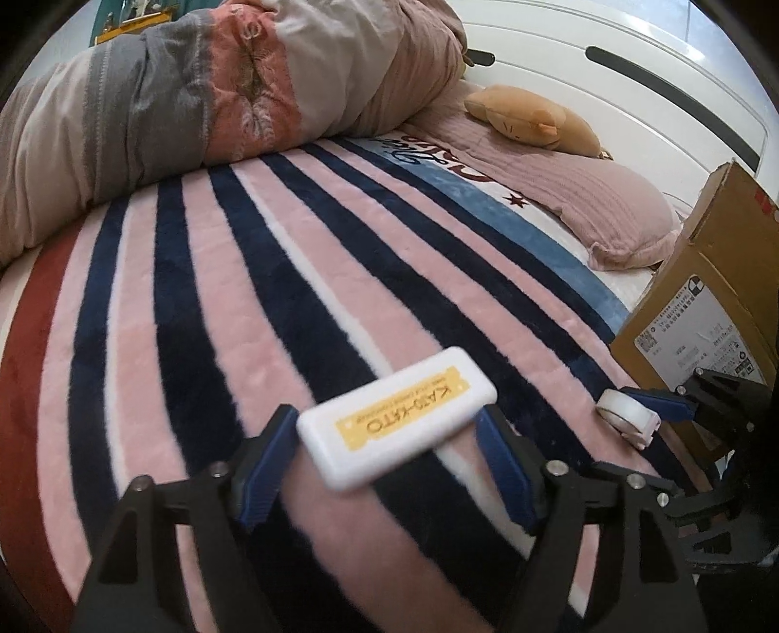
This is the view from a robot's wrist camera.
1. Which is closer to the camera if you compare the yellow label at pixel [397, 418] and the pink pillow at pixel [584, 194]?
The yellow label.
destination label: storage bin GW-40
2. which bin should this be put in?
bin GW-40
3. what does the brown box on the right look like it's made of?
it looks like it's made of cardboard.
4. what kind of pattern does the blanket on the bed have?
it has long stripes, mostly pink and dark navy with some white.
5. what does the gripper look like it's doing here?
it seems to be picking up or putting down a small white rounded object on the bed.
